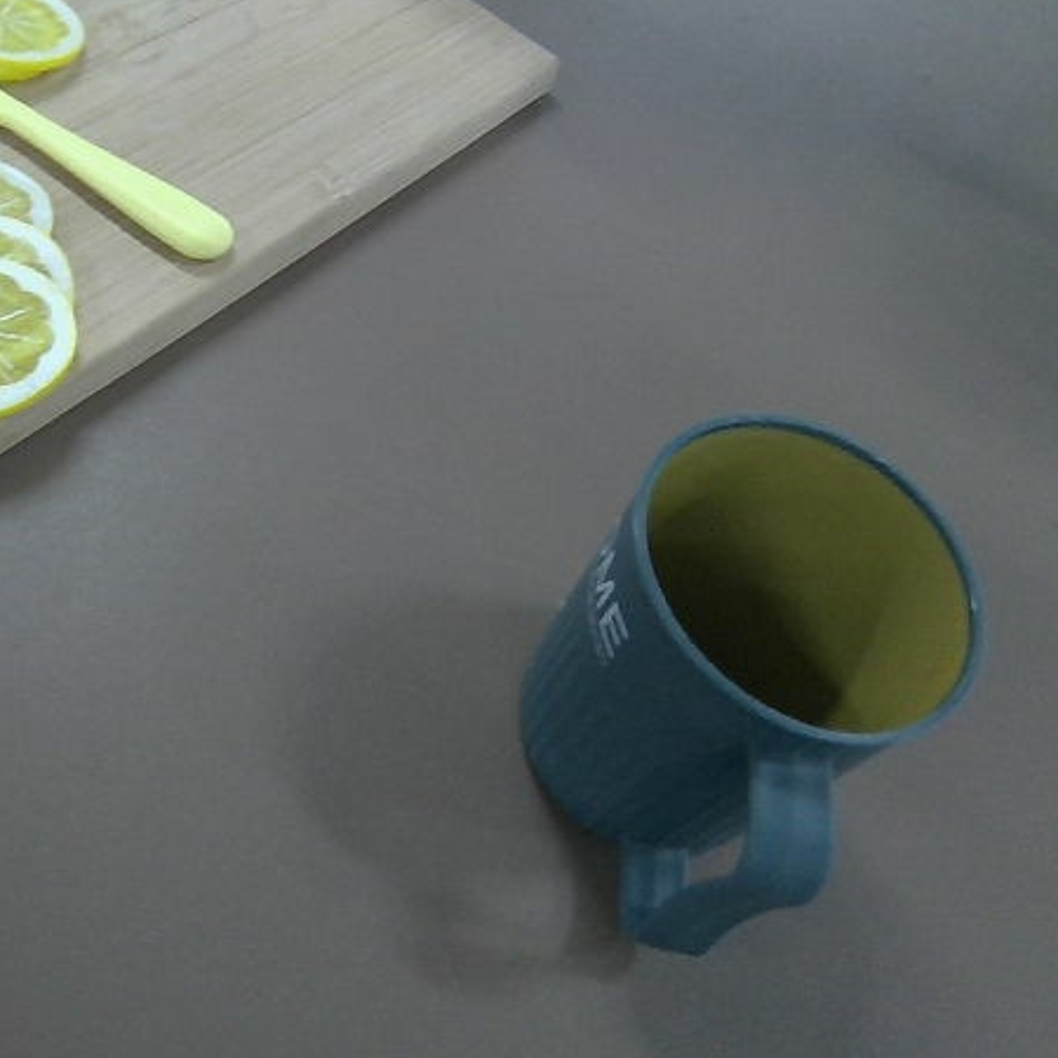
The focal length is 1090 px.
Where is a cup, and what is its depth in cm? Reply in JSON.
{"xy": [772, 624], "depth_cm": 30.8}
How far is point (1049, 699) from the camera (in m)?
0.354
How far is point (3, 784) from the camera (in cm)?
27.7
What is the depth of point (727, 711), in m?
0.224
